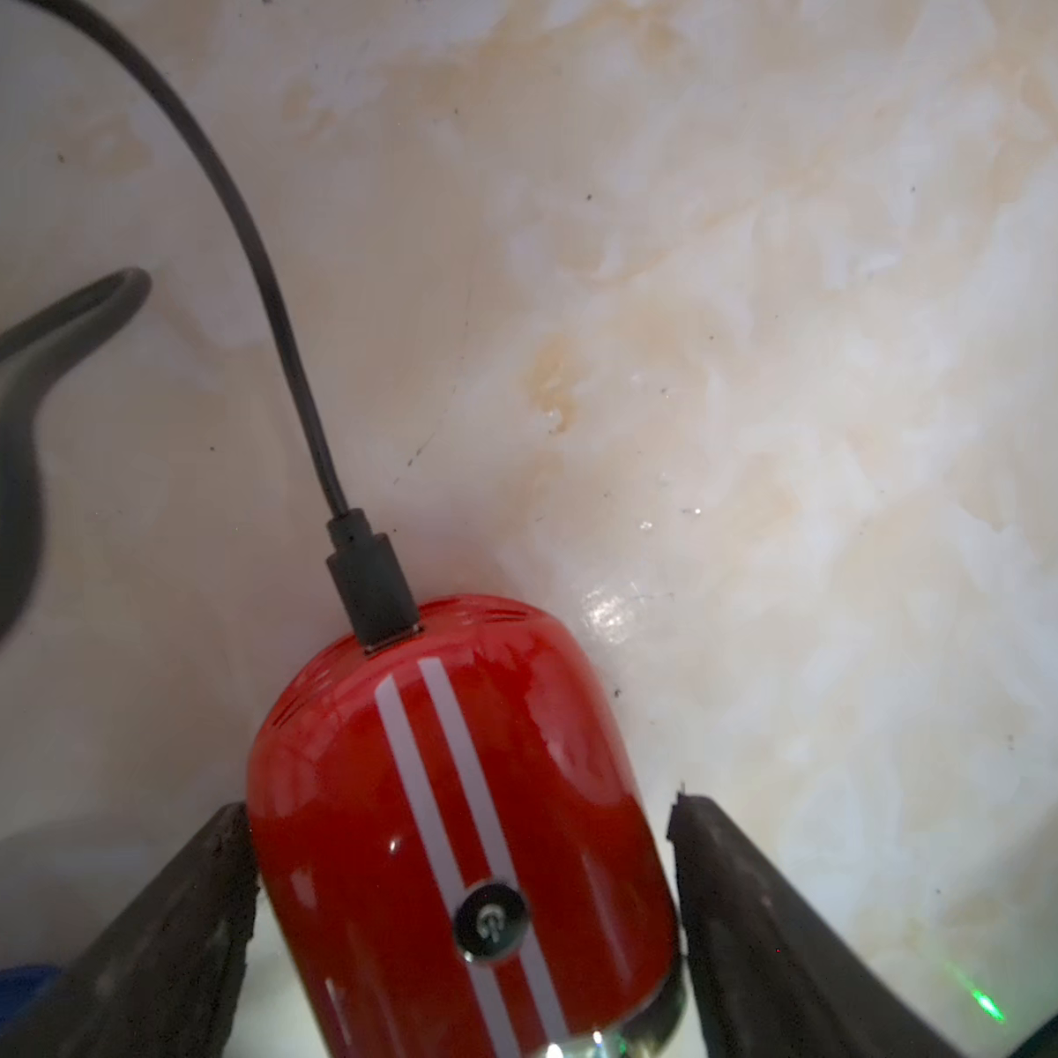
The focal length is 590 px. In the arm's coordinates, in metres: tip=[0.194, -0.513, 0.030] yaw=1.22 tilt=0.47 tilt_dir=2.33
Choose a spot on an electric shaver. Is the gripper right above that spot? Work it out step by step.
Electric shaver: pixel (457, 826)
Spot straight below the gripper: (456, 845)
Offset right in the picture ≈ -0.005 m
Offset up in the picture ≈ 0.016 m
Picture right, in the arm's axes = (cos(yaw), sin(yaw)) = (cos(1.22), sin(1.22)) = (0.344, 0.939)
Picture up, in the arm's axes = (-sin(yaw), cos(yaw)) = (-0.939, 0.344)
Move = offset right * picture right + offset up * picture up = -0.005 * (0.344, 0.939) + 0.016 * (-0.939, 0.344) = (-0.017, 0.001) m
New position = tip + move = (0.194, -0.513) + (-0.017, 0.001) = (0.177, -0.512) m
Distance to move = sqrt((-0.017)^2 + 0.001^2) = 0.017 m
Lined up (within 0.02 m)? 0.017 < 0.02, so yes
